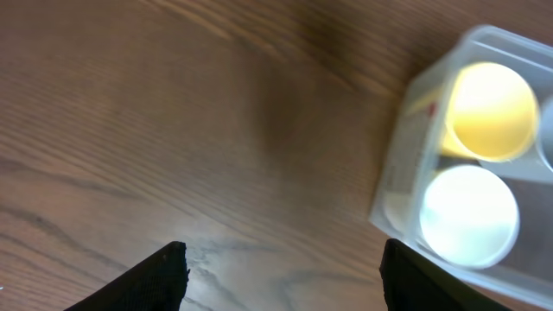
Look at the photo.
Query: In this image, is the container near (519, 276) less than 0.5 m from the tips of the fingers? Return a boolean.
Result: true
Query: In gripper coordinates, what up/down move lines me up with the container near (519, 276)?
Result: 0.181 m down
